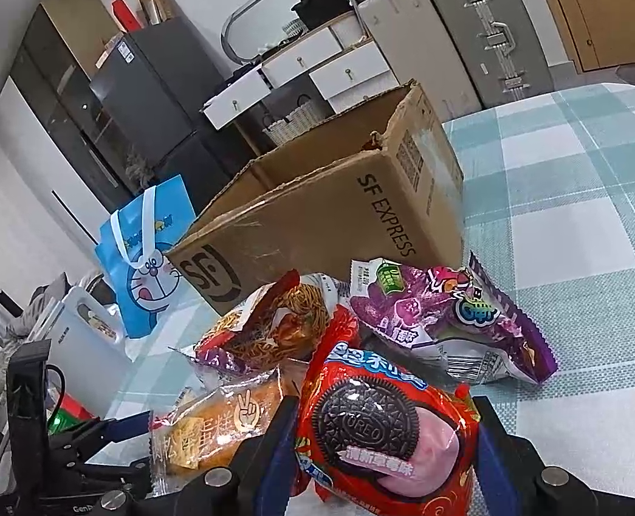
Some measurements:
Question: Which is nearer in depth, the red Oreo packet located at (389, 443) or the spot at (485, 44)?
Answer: red Oreo packet located at (389, 443)

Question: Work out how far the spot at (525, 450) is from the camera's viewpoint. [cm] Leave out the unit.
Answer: 7.1

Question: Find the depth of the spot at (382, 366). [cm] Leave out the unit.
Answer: 10.9

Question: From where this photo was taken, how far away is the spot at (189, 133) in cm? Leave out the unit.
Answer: 208.7

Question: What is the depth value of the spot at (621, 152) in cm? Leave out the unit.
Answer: 22.5

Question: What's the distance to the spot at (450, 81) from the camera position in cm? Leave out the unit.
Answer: 149.6

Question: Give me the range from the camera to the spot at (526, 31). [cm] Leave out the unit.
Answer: 119.3

